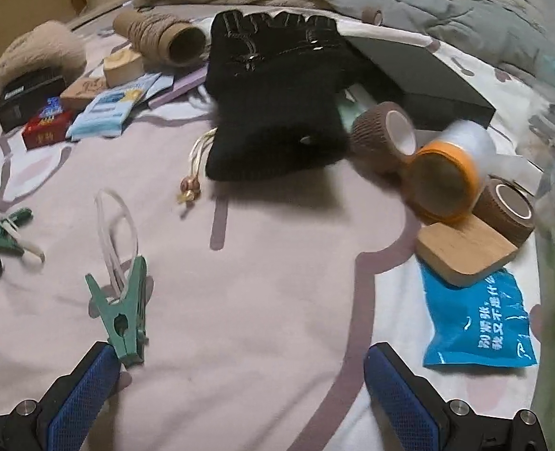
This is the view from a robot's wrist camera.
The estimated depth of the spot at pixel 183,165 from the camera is 177 mm.
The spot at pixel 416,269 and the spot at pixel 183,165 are 149 mm apart.
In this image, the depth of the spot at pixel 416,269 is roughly 133 mm.
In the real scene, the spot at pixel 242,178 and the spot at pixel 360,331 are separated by 93 mm, point to point.
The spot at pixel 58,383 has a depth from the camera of 62 mm.
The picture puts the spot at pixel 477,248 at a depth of 123 mm.
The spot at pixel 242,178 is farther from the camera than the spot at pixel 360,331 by 35 mm.
